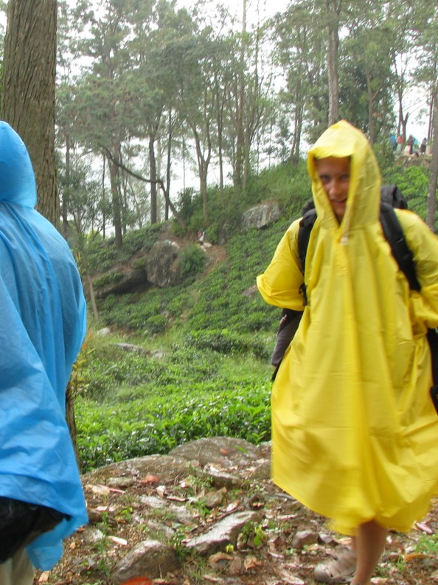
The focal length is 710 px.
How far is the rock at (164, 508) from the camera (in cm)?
381.4
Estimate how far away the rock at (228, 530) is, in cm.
335.7
